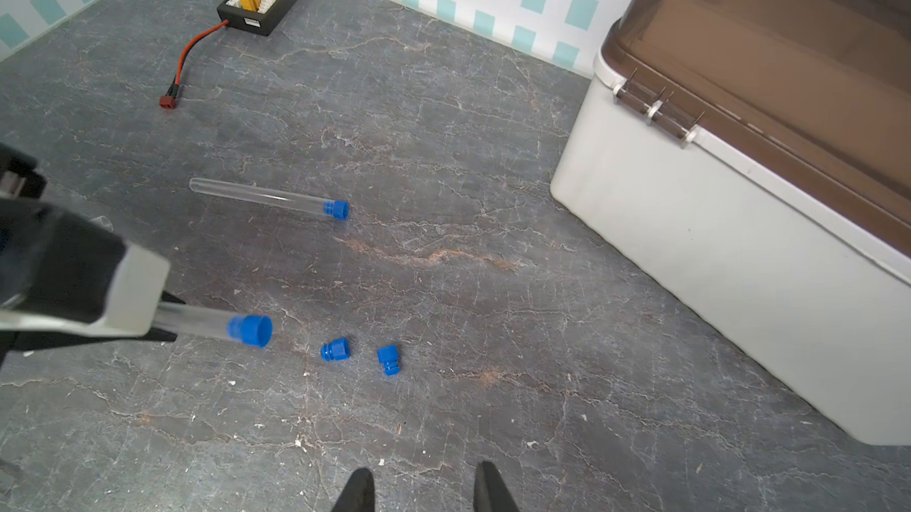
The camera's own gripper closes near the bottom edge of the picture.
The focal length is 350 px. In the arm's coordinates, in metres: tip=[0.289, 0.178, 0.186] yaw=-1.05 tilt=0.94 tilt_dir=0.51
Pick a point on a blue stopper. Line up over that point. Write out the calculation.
Blue stopper: at (388, 355)
Where the gripper would land: (417, 493)
Error right in the image ≈ -0.025 m
Error up in the image ≈ 0.091 m
Image right, in the arm's axes = (cos(yaw), sin(yaw)) = (cos(-1.05), sin(-1.05)) = (0.498, -0.867)
Image up, in the arm's axes = (-sin(yaw), cos(yaw)) = (0.867, 0.498)
Move = error right * image right + error up * image up = -0.025 * (0.498, -0.867) + 0.091 * (0.867, 0.498) = (0.066, 0.067) m
Target = tip + move = (0.289, 0.178) + (0.066, 0.067) = (0.355, 0.245) m
Length of the move = sqrt(0.066^2 + 0.067^2) = 0.094 m
Lined up before moving (within 0.02 m)? 0.094 >= 0.02, so no
